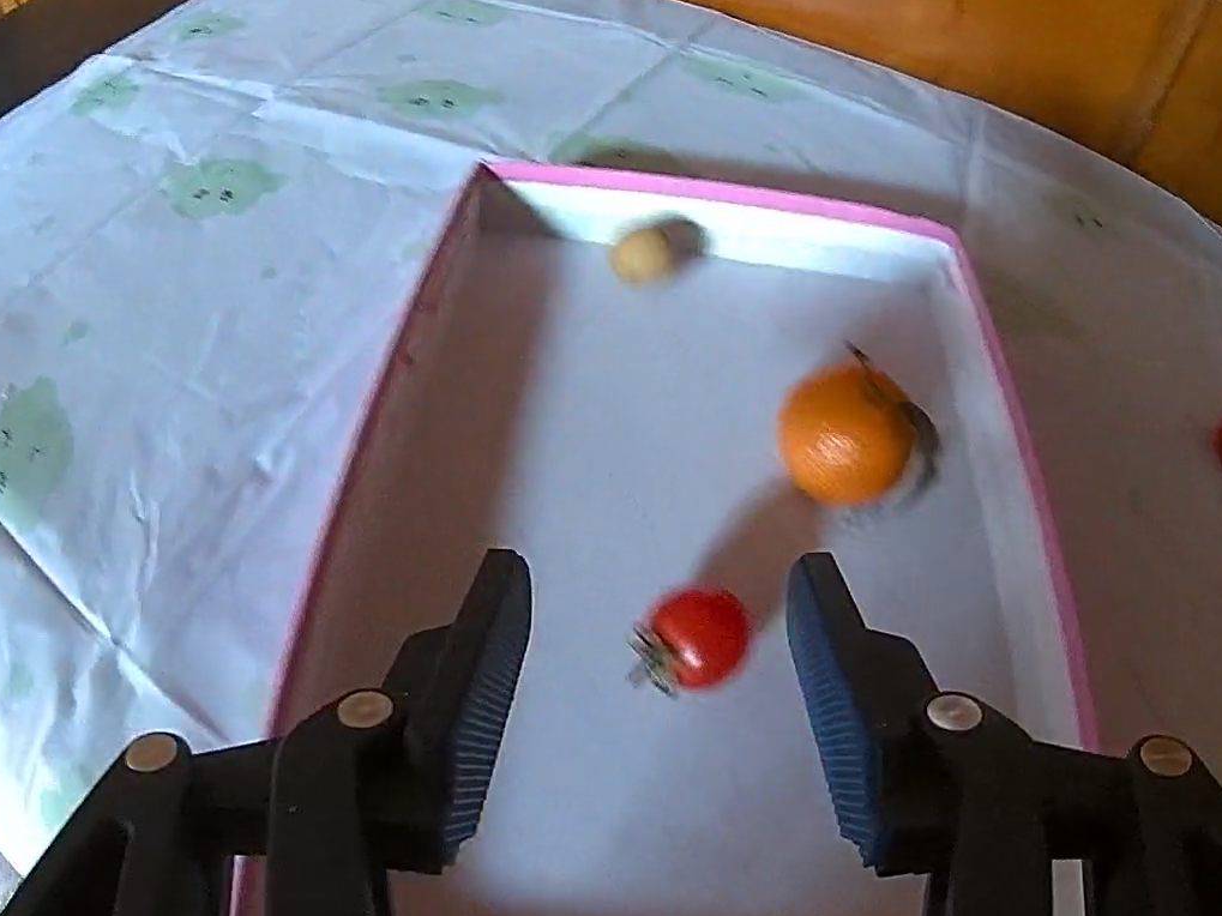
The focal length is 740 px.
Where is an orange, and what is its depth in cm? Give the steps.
Position in the image: (843, 423)
Endpoints: (825, 369), (869, 501)
Size in the image = √((869 − 825)² + (501 − 369)²) = 139 px
Physical size ≈ 3.9 cm
Depth = focal length × physical size / size in the image = 740 × 3.9 / 139 = 20.8 cm
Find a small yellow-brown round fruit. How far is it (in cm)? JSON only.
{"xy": [644, 255], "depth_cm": 25.8}
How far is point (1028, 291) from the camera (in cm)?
30.0
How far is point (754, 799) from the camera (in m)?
0.153
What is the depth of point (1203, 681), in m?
0.184
